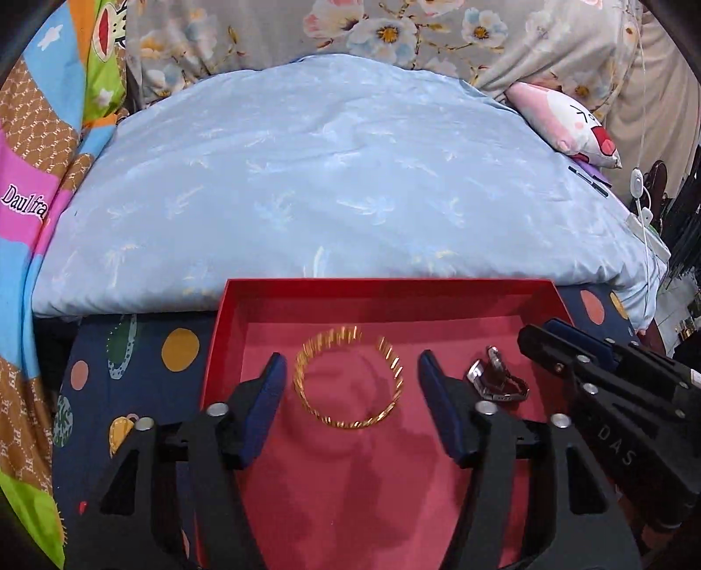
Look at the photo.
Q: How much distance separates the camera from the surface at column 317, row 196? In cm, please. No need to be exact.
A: About 23 centimetres
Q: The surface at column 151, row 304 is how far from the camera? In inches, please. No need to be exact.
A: About 6 inches
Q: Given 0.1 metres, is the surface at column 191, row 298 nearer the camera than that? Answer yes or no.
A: No
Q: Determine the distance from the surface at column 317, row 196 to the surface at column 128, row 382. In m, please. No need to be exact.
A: About 0.23 metres
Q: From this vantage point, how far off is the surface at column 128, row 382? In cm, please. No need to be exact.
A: About 14 centimetres
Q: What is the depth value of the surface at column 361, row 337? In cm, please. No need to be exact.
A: About 18 centimetres
